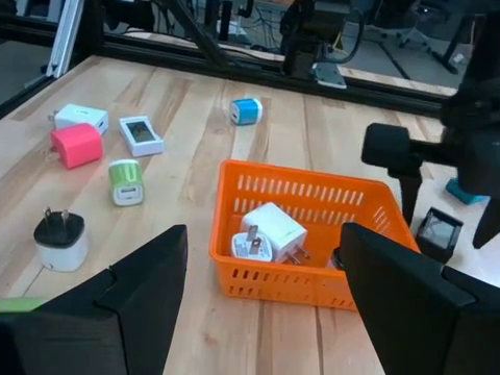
Should a stitched panorama frame go on the right or left edge to reveal more space on the pink block at column 76, row 140's side of the gripper?
Left.
A mislabeled point sits on the pink block at column 76, row 140 although it was supposed to mark the white adapter at column 279, row 228. Is the mistake an offset to the right or left?
Left.
Sliding a ruler held flat across the picture from its bottom edge upward, which of the white adapter at column 279, row 228 or the pink block at column 76, row 140 does the ruler reach first?
The white adapter.
